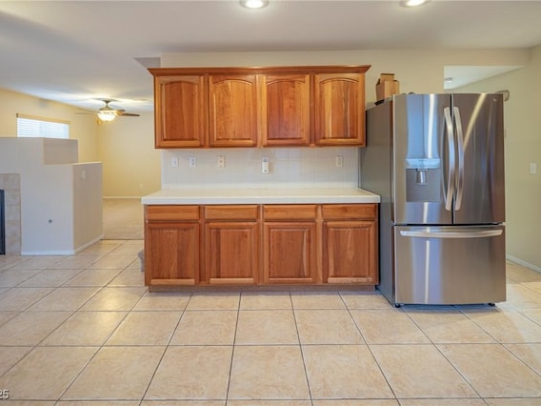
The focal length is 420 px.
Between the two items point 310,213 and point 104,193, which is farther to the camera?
point 104,193

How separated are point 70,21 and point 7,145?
2.74 metres

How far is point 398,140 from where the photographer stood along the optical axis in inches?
130

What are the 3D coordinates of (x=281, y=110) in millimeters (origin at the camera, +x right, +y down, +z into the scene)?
(102, -868, 3945)

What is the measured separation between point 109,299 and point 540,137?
4.48m

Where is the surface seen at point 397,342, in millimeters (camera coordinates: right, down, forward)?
(834, 916, 2787)

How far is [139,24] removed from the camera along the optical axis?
341 centimetres

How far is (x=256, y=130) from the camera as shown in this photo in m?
3.96

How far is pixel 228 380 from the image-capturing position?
7.57 ft

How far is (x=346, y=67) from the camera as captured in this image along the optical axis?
3888 millimetres

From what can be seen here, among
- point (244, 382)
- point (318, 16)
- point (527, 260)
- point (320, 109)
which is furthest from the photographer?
point (527, 260)

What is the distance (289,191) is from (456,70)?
2.24 m

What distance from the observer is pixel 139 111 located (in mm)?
10554

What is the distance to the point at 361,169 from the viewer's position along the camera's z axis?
4274 mm

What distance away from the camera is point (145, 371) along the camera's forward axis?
2405mm

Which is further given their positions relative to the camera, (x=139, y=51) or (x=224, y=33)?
(x=139, y=51)

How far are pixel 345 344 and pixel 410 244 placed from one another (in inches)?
41.6

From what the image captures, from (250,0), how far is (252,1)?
0.02 meters

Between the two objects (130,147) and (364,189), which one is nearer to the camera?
(364,189)

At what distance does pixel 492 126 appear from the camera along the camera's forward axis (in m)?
3.31

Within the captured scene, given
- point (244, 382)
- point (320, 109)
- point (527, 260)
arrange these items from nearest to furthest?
point (244, 382) < point (320, 109) < point (527, 260)

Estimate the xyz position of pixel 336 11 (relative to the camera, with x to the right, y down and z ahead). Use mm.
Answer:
(499, -1442, 3195)

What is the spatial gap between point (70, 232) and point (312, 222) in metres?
3.40
